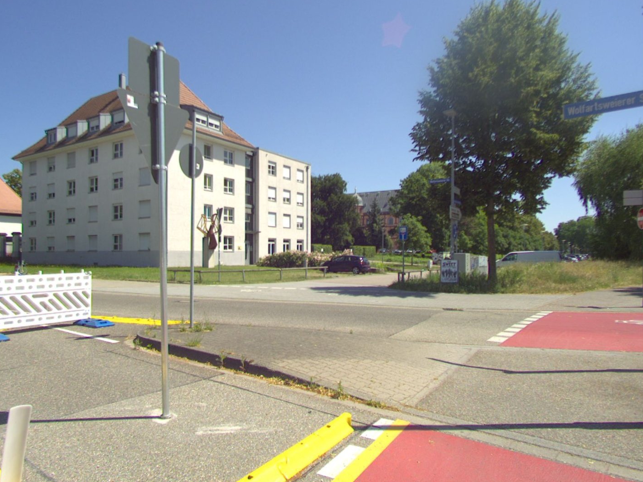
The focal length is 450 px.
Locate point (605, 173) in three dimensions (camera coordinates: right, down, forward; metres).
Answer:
(20.04, -4.64, 35.10)

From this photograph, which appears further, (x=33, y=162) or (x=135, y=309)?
(x=33, y=162)

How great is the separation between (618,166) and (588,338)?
104 ft

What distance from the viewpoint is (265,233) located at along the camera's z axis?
4745 cm

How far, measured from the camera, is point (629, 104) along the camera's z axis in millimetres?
6385

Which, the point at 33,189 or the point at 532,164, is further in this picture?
the point at 33,189

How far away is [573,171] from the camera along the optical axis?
1989 centimetres

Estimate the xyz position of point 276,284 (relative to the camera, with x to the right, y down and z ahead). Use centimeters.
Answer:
(-221, 204, 2171)

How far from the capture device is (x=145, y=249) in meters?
36.8

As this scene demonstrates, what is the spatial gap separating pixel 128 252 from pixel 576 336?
118ft

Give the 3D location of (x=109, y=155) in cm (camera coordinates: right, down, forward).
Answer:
(-1916, -756, 3926)

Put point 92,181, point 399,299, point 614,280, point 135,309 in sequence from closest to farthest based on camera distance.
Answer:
point 135,309 → point 399,299 → point 614,280 → point 92,181

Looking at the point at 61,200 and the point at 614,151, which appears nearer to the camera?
the point at 614,151

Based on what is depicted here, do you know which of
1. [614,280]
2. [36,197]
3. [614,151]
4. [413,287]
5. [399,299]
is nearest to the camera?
[399,299]

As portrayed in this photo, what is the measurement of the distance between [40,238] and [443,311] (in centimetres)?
4643

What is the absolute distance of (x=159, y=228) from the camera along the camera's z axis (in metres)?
35.8

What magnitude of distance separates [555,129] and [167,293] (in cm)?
1682

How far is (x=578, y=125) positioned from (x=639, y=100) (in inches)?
531

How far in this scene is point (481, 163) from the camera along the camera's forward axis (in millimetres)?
19935

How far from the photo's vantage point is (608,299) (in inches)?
615

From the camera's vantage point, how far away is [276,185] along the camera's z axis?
4941 cm

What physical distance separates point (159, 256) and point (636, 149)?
35.3m

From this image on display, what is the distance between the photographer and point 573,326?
389 inches
